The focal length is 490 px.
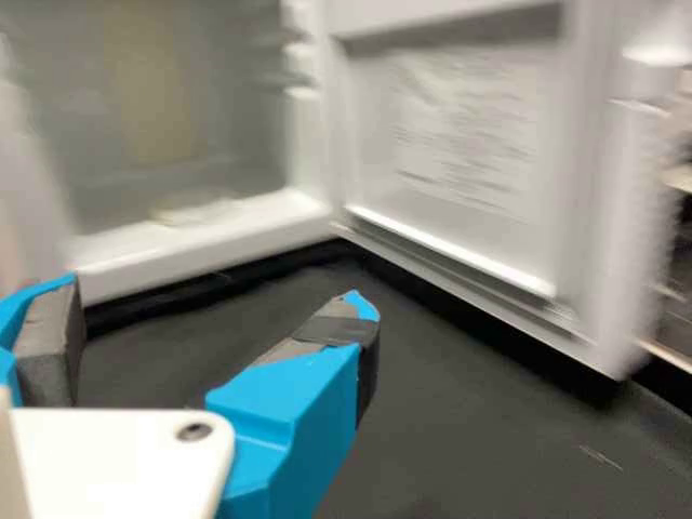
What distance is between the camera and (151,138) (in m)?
0.404

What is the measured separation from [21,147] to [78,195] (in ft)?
0.169

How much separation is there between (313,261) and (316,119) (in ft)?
0.466

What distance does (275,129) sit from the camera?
0.449 metres

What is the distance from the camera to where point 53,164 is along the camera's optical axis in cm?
38.1

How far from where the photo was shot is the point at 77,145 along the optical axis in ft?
1.258

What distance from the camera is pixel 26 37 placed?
1.144 feet

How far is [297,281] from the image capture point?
1.579 ft

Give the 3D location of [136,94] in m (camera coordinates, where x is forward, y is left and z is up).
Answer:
(0.390, 0.164, 0.128)

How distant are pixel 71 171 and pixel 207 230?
0.370ft

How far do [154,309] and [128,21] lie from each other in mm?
240

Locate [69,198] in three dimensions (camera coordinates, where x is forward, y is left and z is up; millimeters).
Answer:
(392, 219, 46)

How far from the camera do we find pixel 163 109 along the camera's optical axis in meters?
0.401

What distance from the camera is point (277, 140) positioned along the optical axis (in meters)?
0.452

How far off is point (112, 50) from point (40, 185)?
11.7 cm

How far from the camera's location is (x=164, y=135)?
1.337 ft

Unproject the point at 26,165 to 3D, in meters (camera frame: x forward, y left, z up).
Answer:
(0.364, 0.235, 0.067)

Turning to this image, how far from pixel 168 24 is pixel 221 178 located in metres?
0.128
